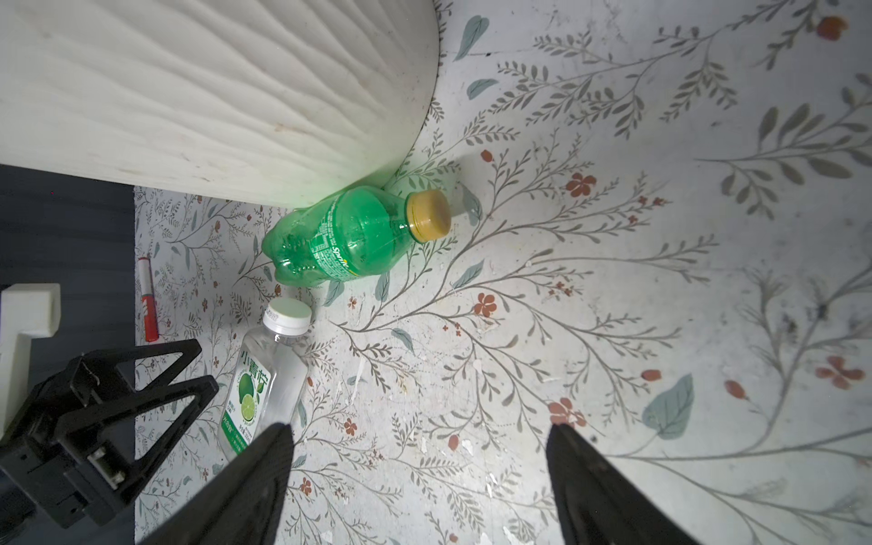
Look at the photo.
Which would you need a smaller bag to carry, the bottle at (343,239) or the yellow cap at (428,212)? The yellow cap
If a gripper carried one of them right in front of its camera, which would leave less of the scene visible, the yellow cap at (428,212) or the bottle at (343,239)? The bottle
